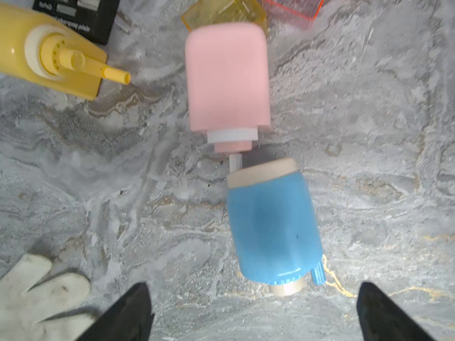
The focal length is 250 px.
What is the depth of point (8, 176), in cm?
25.3
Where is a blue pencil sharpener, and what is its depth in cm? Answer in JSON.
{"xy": [273, 223], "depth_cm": 14.8}
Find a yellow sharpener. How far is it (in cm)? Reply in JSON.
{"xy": [17, 45], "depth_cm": 16.4}
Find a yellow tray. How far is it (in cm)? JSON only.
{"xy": [226, 2], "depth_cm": 22.9}
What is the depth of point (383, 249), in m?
0.223
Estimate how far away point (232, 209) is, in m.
0.159
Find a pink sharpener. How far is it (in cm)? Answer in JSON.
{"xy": [226, 75], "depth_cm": 15.8}
